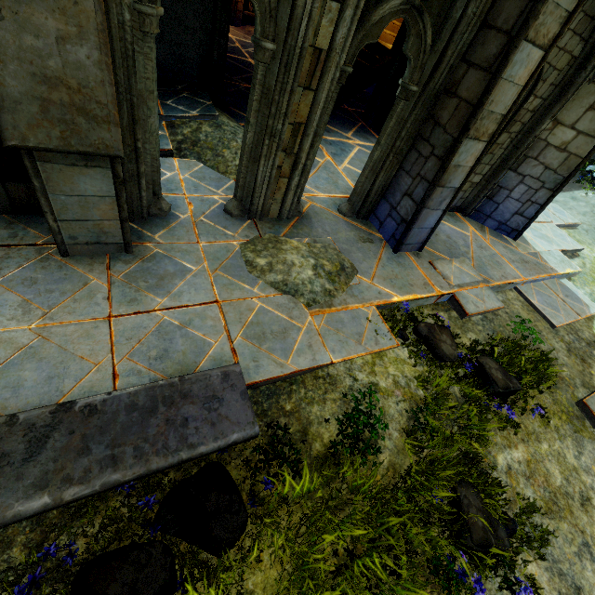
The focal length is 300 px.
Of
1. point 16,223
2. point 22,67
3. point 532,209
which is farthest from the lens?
point 532,209

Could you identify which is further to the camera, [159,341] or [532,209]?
[532,209]

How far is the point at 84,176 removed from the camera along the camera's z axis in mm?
2803

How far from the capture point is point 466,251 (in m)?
6.30

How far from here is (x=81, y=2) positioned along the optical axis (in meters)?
2.23

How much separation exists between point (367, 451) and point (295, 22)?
4423 mm

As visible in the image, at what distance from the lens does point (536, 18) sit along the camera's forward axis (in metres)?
3.33

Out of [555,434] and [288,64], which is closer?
[288,64]

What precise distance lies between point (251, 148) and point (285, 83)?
0.91 m

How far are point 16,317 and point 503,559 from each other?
5.32 metres

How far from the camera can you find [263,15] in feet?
9.93

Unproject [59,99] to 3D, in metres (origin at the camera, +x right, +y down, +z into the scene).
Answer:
(-1.84, -1.53, 2.29)

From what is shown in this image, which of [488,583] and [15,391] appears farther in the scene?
[488,583]

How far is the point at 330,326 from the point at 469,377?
2184mm

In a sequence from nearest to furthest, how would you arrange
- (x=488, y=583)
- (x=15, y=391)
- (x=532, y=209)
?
(x=15, y=391), (x=488, y=583), (x=532, y=209)

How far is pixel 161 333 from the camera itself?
10.2ft

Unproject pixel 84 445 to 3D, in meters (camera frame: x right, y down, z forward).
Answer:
(-1.62, 1.13, 2.26)

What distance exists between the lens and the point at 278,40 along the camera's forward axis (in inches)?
126

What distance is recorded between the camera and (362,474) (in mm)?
2615

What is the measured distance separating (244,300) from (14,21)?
2.88 meters

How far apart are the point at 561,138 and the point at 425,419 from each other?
6460mm

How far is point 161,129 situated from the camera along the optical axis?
17.8ft

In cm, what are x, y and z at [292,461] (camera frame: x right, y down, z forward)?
(-5, 157, 284)
